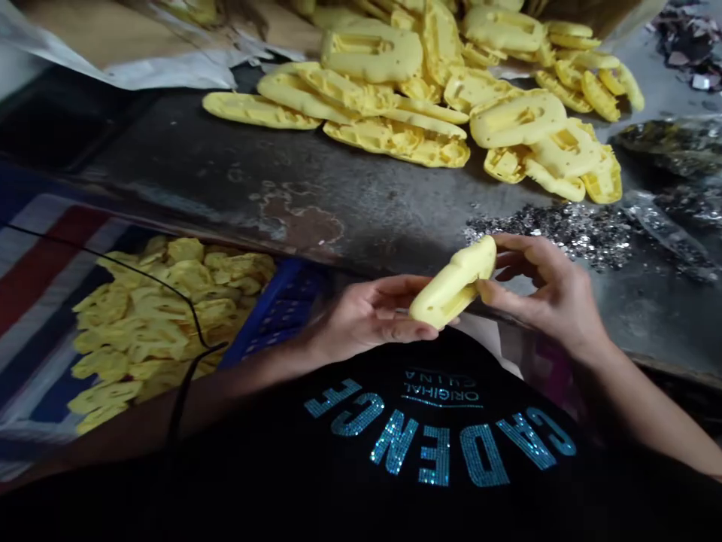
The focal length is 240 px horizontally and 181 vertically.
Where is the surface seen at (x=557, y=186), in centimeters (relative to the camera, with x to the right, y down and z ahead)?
(26.4, -15.4, 27.4)

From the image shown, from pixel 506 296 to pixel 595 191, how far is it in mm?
320

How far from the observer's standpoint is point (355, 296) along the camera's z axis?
202 millimetres

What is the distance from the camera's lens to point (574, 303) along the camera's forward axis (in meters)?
0.15

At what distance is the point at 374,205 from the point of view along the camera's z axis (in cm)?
30.5

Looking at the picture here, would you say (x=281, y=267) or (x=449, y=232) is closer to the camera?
(x=449, y=232)

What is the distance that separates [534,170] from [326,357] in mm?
373

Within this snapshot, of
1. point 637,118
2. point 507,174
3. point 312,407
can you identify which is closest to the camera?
point 312,407

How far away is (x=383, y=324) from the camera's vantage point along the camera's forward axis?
0.18 m

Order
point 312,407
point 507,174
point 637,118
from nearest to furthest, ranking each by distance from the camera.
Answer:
1. point 312,407
2. point 507,174
3. point 637,118

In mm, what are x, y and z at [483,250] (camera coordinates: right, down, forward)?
(97, -22, 177)

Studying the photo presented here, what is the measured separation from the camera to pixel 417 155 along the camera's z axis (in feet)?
1.03

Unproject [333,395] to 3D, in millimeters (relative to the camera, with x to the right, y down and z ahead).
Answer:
(-17, 117, 185)

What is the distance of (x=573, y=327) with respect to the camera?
0.495 feet

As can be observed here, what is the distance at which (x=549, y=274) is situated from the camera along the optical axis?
0.512ft

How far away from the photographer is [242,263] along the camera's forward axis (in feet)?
2.61

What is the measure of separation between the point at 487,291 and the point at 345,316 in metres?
0.12

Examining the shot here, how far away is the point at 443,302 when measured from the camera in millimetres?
166

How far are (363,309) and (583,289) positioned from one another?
16.9 centimetres

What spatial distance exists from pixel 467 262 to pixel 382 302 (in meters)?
0.09

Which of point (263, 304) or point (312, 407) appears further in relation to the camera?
point (263, 304)

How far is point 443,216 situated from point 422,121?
14.6 cm
